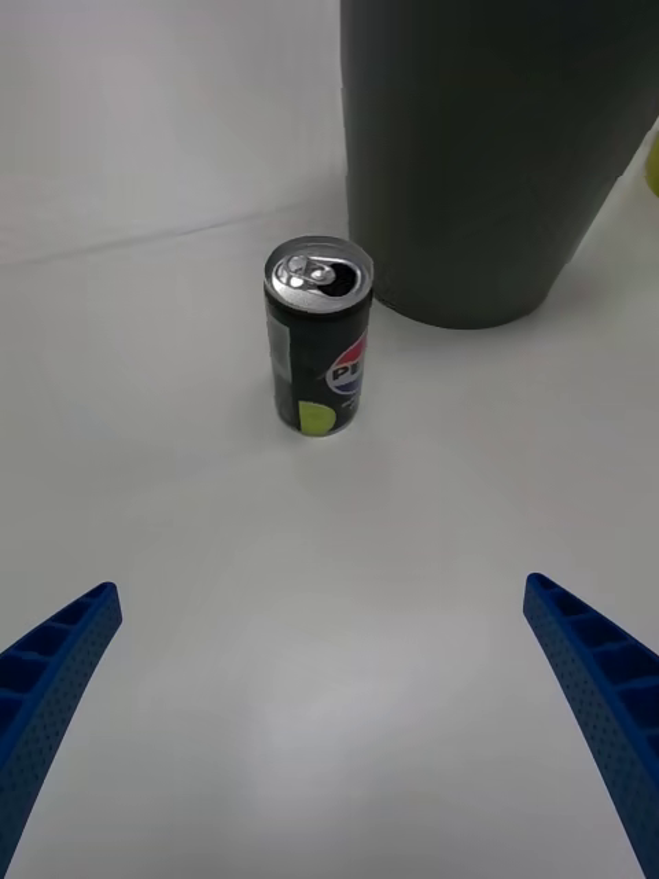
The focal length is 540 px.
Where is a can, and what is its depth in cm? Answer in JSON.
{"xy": [316, 304], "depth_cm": 24.7}
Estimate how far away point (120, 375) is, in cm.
34.5
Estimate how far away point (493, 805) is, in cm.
22.7
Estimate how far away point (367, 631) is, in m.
0.265
